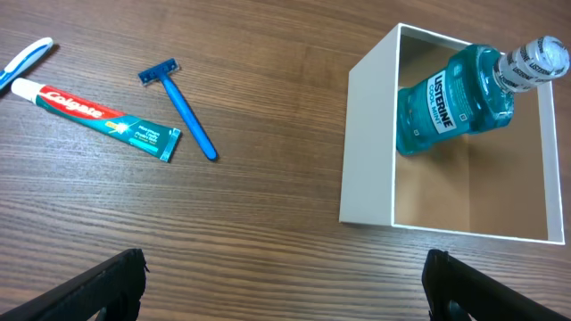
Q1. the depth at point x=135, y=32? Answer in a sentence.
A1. In this image, the depth of point x=135, y=32 is roughly 0.306 m.

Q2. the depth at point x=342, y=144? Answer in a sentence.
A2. In this image, the depth of point x=342, y=144 is roughly 0.342 m.

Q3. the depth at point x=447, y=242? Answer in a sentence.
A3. In this image, the depth of point x=447, y=242 is roughly 0.355 m.

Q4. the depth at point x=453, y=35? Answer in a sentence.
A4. In this image, the depth of point x=453, y=35 is roughly 0.416 m.

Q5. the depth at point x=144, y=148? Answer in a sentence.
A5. In this image, the depth of point x=144, y=148 is roughly 0.281 m.

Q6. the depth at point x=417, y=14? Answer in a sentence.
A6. In this image, the depth of point x=417, y=14 is roughly 0.407 m.

